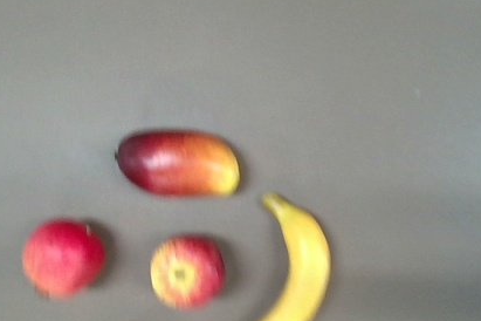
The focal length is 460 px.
* **gripper opening for the streaked red apple near column 63, row 253:** 78 mm.
* **the streaked red apple near column 63, row 253 camera depth:** 437 mm.
